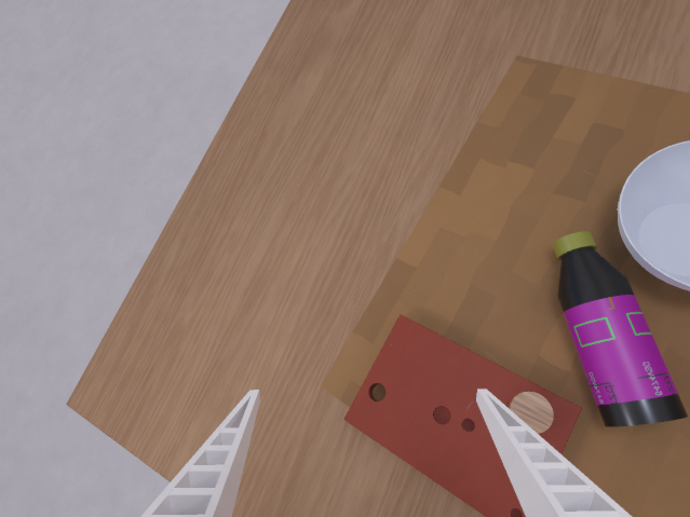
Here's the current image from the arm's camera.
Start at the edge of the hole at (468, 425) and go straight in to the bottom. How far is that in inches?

0.4 inches

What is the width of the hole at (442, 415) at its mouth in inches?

0.6 inches

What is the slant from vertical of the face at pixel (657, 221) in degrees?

90°

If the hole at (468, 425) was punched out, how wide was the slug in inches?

0.4 inches

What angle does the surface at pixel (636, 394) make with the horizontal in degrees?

14°

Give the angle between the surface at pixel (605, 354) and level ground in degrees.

34°

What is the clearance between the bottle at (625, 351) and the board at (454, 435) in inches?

0.4 inches

